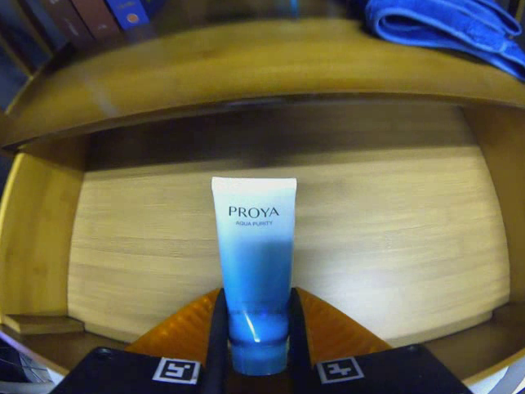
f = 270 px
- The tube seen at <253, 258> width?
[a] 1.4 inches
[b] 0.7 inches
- [a]
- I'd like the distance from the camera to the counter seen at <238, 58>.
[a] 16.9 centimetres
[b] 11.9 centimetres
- [a]
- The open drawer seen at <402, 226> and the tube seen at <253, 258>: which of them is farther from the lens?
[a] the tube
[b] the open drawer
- [b]
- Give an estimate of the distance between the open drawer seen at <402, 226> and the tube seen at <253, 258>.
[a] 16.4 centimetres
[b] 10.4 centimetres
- [a]
